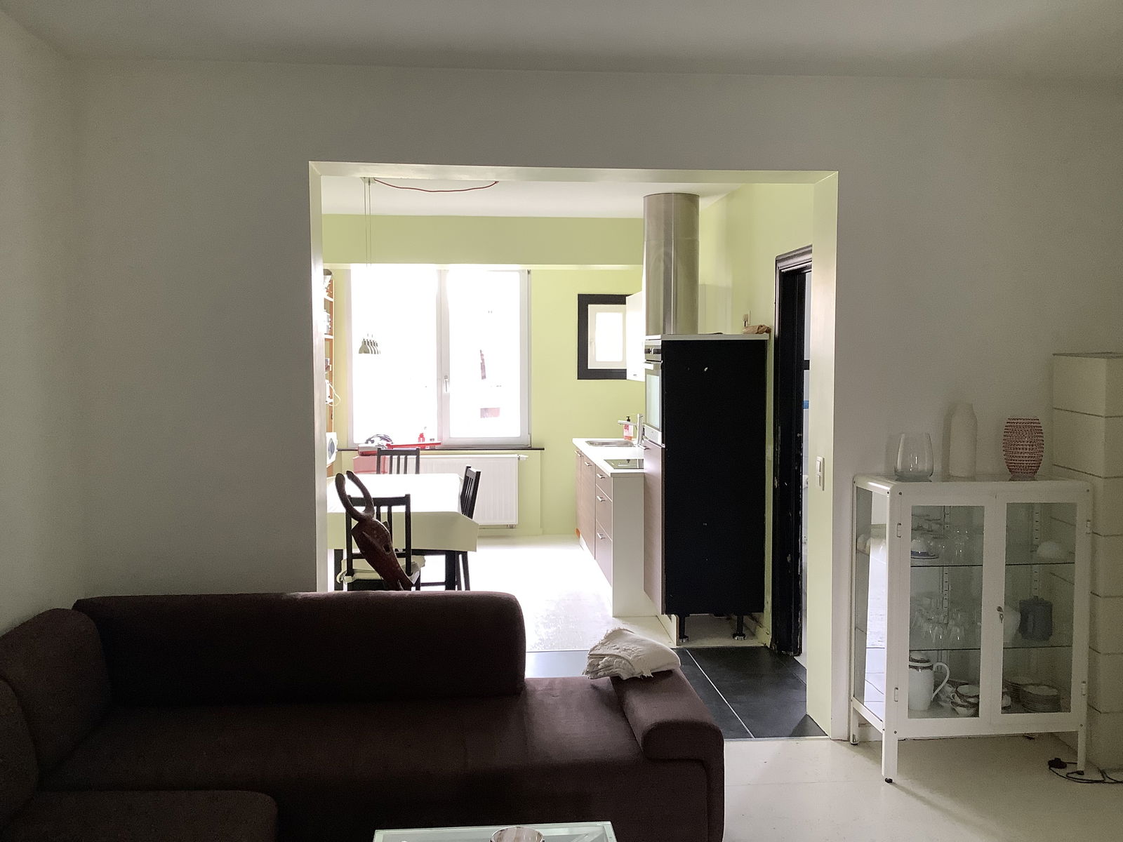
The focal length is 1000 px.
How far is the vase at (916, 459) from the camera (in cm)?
399.5
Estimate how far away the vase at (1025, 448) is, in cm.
401.2
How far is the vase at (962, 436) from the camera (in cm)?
402.2
